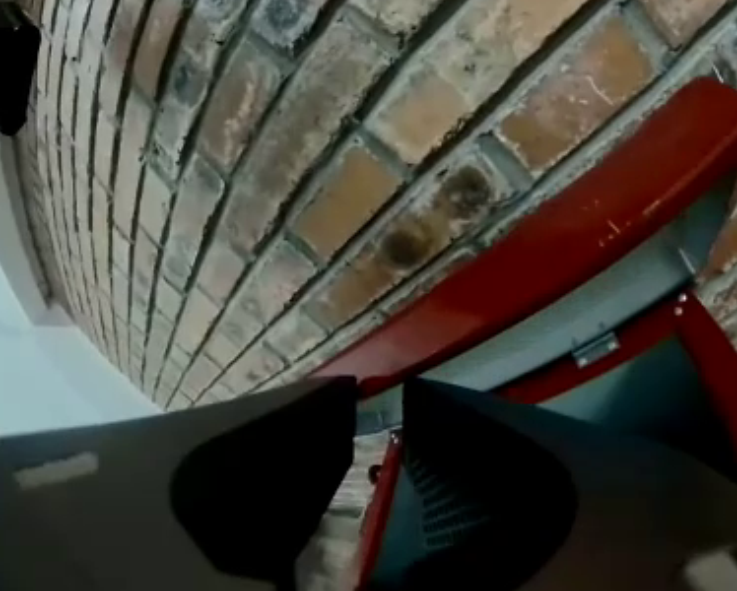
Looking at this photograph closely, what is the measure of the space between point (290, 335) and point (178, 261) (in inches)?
7.27

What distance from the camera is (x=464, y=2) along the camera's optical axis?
0.370ft

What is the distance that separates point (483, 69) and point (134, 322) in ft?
2.550

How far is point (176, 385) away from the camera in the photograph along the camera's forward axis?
0.743 metres

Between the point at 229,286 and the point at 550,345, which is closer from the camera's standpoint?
the point at 550,345

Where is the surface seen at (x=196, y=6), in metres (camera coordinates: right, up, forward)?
(-0.147, 0.224, 0.151)

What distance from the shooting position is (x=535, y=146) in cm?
15.4

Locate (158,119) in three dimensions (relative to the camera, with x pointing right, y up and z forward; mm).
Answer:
(-219, 169, 233)

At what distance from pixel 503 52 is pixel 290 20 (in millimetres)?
145

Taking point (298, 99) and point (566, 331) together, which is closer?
point (298, 99)

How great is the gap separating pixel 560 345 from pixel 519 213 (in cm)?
11.5

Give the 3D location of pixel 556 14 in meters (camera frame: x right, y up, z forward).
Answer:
(0.106, 0.152, 0.100)

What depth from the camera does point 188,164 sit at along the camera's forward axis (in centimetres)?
25.6

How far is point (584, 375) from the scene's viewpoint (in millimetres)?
199

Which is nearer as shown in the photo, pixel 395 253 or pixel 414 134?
pixel 414 134

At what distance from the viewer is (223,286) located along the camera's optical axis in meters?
0.359

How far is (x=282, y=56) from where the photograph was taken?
164mm

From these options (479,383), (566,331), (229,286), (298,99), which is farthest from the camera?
(229,286)

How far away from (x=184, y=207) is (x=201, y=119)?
0.375 ft

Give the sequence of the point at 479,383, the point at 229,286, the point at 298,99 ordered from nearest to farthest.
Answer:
the point at 298,99 → the point at 479,383 → the point at 229,286

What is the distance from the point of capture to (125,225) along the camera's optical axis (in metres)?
0.370

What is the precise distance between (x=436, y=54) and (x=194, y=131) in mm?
227

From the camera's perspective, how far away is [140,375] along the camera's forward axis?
886mm
